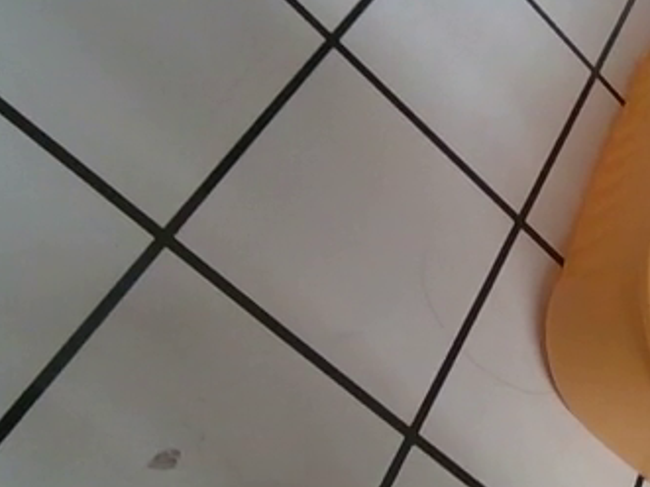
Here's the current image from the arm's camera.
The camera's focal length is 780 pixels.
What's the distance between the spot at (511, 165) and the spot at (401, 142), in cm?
5
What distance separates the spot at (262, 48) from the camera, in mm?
266
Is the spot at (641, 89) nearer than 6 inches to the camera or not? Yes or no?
no
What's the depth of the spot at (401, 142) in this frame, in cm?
28
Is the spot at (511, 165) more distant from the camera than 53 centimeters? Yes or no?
no
